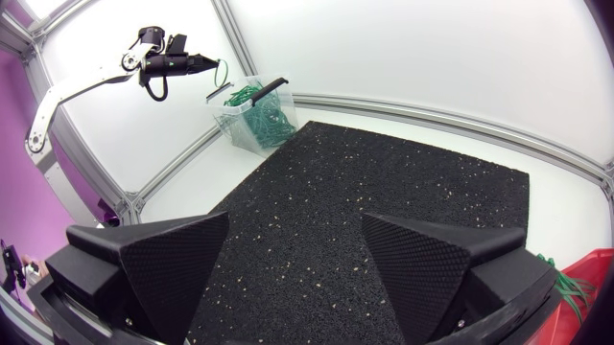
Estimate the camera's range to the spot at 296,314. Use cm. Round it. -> 25
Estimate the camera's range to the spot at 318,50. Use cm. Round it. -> 60
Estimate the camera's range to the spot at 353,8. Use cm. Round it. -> 43
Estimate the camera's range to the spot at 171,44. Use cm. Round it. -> 38
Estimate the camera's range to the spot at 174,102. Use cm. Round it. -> 69
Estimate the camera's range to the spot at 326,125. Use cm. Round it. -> 60
